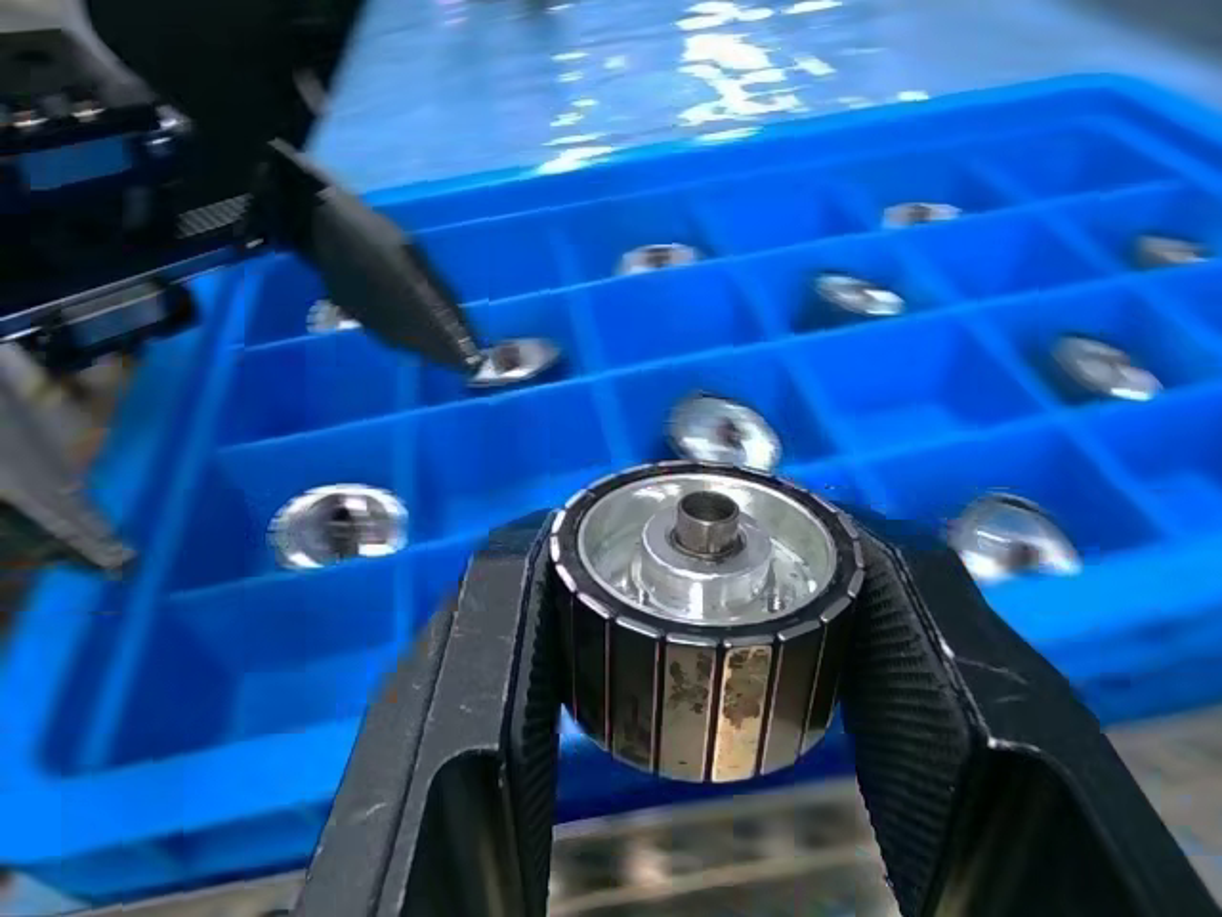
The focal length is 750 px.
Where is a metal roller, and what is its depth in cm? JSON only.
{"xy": [711, 581], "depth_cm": 7.6}
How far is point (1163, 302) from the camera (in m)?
0.218
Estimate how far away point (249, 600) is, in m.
0.171
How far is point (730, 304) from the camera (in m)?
0.254
